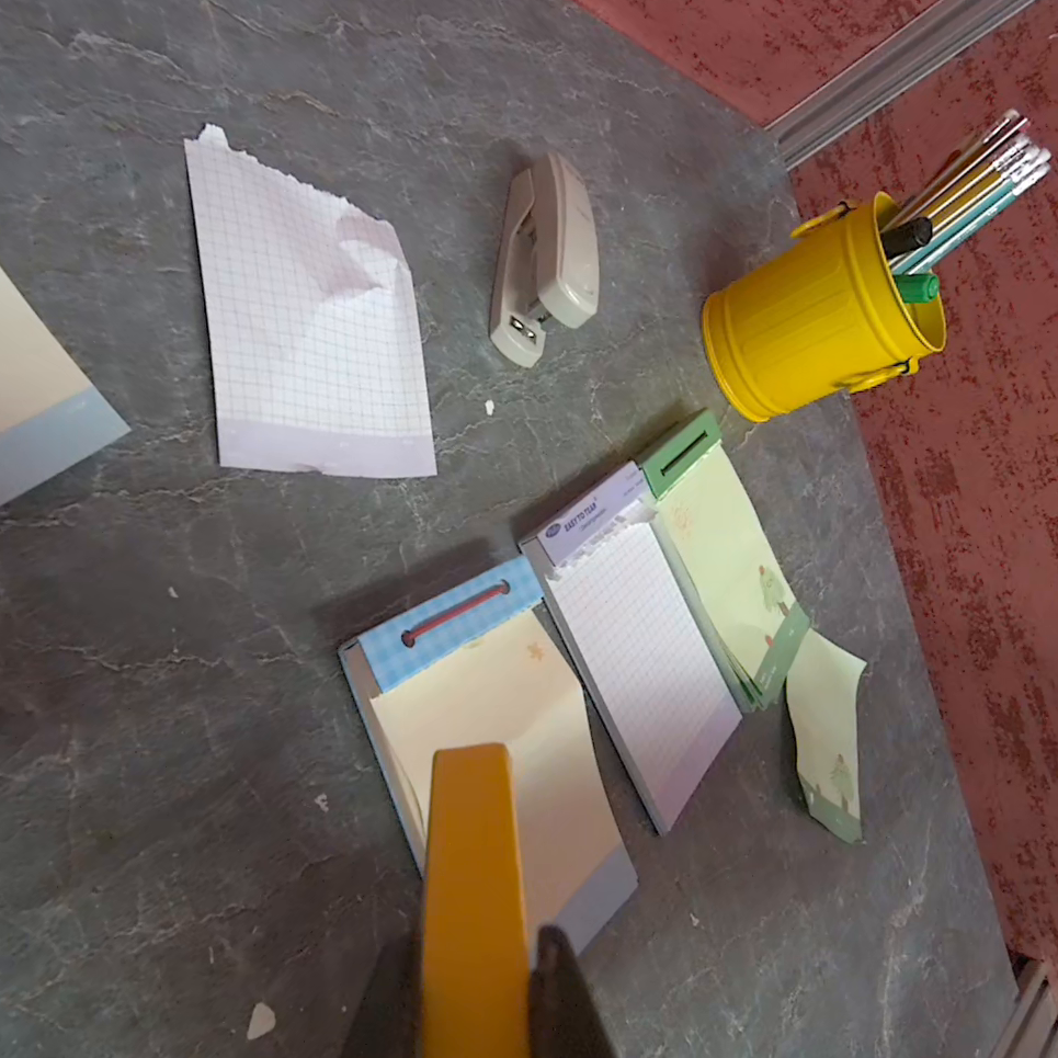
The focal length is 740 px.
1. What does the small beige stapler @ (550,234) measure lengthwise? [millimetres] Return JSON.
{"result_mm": 97}
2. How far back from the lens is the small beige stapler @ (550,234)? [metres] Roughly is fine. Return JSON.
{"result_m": 0.35}
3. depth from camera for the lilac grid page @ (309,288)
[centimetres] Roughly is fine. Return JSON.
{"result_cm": 28}
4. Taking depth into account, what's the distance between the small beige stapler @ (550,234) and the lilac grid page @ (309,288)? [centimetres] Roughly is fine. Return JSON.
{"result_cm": 13}
